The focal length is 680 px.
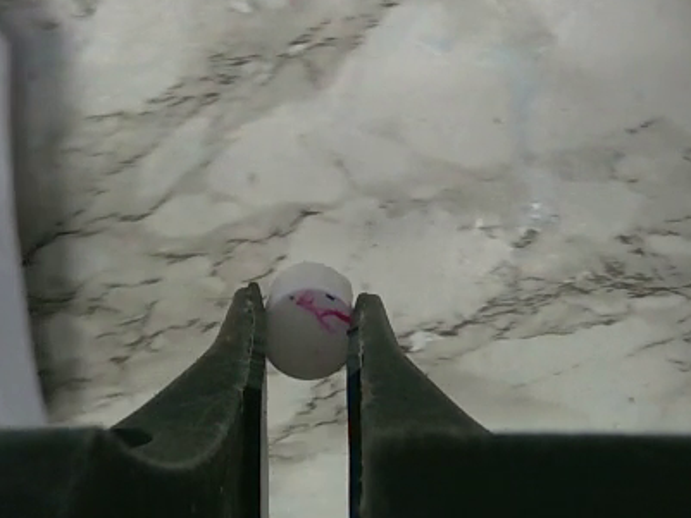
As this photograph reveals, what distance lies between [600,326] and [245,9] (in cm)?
13.8

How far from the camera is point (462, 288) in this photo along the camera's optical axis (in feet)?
0.661

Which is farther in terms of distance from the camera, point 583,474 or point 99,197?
point 99,197

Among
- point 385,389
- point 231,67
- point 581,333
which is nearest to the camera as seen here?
point 385,389

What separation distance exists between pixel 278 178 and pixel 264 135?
0.013 meters

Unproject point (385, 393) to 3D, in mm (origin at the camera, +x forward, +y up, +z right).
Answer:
(91, -18, 5)

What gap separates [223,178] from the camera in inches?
7.50

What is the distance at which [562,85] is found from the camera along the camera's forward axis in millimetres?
180

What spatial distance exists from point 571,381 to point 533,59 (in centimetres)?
10.0

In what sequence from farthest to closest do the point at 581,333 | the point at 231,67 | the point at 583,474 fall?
the point at 581,333 > the point at 231,67 > the point at 583,474

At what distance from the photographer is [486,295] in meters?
0.202

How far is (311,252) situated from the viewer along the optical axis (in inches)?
7.80

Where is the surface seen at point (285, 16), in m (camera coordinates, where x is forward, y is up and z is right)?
(0.175, 0.064, -0.016)

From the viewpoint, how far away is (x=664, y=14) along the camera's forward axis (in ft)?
0.567

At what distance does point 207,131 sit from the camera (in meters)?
0.186

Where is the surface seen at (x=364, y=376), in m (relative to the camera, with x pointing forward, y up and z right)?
(0.098, -0.017, 0.003)

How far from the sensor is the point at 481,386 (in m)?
0.213

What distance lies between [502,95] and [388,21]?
0.037 meters

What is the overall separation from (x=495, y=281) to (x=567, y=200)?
31mm

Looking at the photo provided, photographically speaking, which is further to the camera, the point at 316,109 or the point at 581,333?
the point at 581,333

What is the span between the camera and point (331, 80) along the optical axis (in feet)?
0.592

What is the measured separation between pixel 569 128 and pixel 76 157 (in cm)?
13.8
